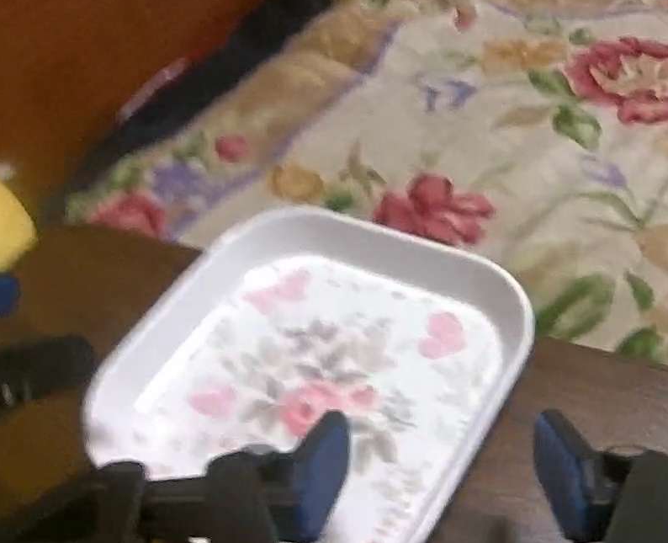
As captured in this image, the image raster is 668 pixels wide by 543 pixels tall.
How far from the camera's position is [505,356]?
219mm

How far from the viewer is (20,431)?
0.255 metres

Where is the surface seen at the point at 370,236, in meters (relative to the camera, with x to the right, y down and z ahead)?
(0.016, -0.015, 0.266)

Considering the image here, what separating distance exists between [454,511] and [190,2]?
0.999 m

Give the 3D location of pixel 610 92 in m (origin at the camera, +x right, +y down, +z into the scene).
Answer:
(0.386, -0.260, 0.797)

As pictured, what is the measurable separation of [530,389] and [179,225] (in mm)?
580

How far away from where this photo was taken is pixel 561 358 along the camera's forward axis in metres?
0.219

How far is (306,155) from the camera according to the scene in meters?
0.800

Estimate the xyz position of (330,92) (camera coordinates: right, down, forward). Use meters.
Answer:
(-0.011, -0.265, 0.898)

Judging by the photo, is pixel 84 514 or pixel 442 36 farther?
pixel 442 36

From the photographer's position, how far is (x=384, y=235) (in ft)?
0.860

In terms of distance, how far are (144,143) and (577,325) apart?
60.0 cm

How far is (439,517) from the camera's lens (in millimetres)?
189

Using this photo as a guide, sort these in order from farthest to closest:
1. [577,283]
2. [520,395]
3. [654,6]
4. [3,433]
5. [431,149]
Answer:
[654,6], [431,149], [577,283], [3,433], [520,395]

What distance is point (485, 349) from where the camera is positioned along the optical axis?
22.6 centimetres

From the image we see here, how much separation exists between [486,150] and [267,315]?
1.822ft

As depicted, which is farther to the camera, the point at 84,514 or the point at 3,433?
the point at 3,433

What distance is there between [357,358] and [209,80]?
2.539ft

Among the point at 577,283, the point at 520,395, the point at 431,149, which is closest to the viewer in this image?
the point at 520,395

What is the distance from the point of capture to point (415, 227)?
0.682 m

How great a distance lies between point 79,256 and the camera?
0.338m

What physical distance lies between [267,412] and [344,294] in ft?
0.203

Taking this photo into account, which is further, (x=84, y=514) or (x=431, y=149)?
(x=431, y=149)
